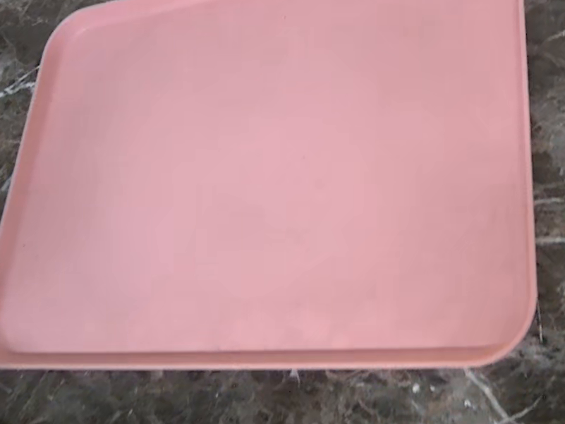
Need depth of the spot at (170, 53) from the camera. It's about 41.2 cm away.
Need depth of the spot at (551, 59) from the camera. It's about 25.6 cm away.
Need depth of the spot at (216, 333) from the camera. It's about 30.8 cm away.
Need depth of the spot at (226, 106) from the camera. It's about 36.6 cm away.
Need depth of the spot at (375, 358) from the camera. It's about 25.1 cm away.
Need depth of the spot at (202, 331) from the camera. It's about 31.4 cm away.
